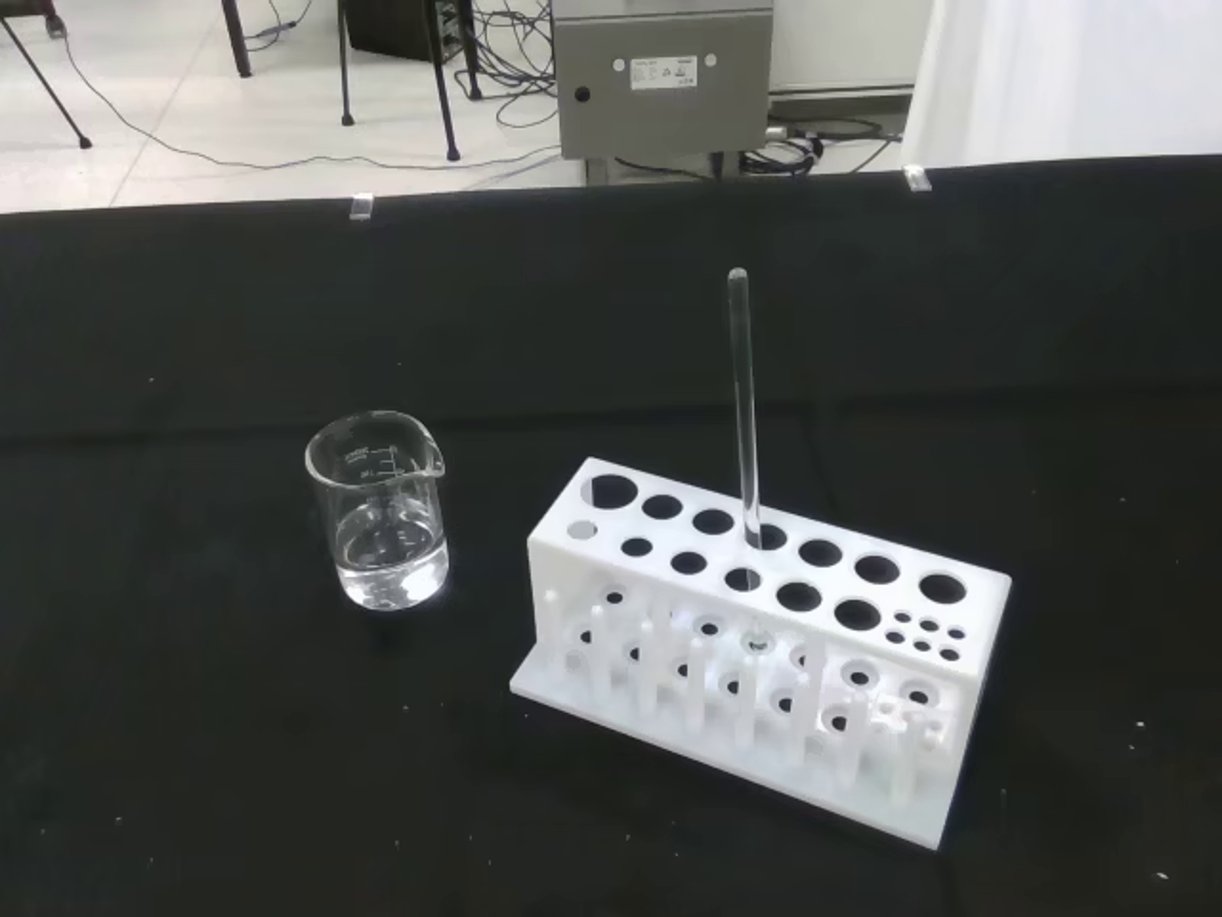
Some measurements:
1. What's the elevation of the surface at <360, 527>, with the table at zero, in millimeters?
60
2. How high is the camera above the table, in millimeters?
499
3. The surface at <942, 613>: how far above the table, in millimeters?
88
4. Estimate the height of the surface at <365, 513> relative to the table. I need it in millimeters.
71
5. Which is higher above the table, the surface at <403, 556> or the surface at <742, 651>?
surface at <742, 651>
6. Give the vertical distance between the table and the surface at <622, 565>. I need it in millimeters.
87
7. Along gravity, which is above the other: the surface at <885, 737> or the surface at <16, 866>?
surface at <885, 737>
